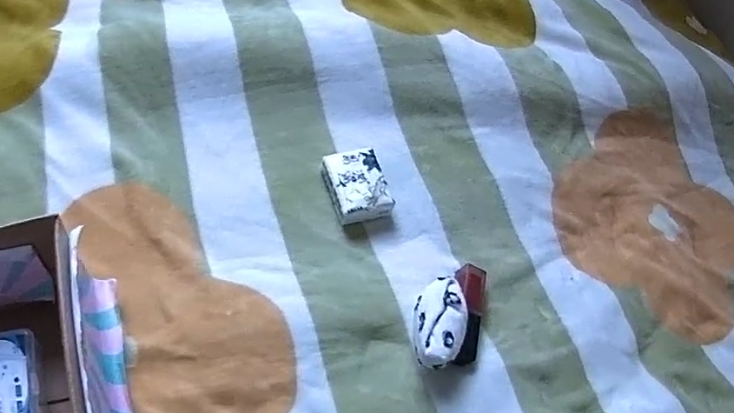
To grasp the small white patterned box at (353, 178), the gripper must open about 1.9 in.
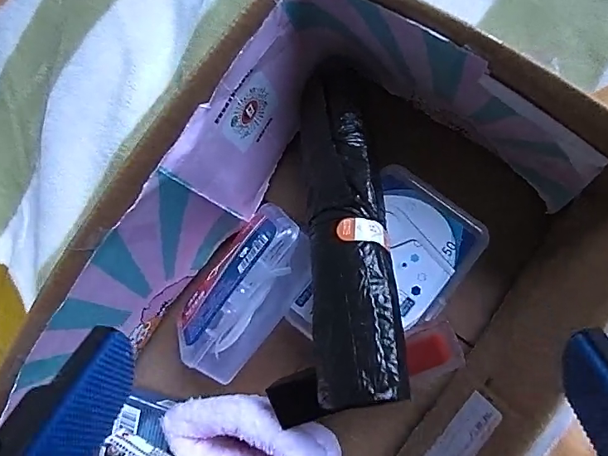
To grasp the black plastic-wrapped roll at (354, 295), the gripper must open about 1.2 in.
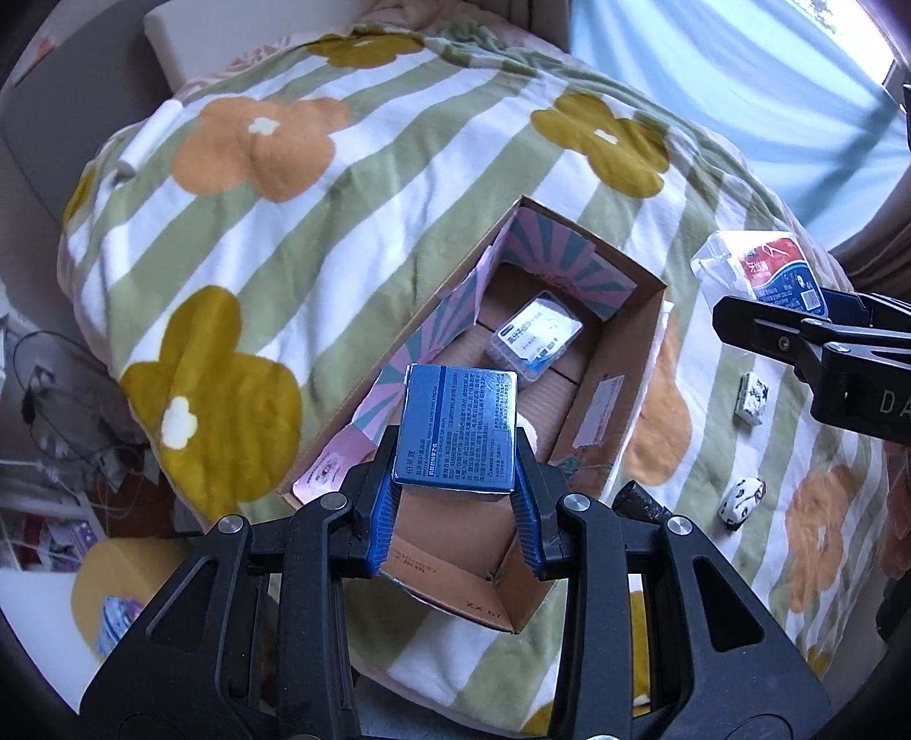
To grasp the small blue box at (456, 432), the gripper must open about 1.3 in.
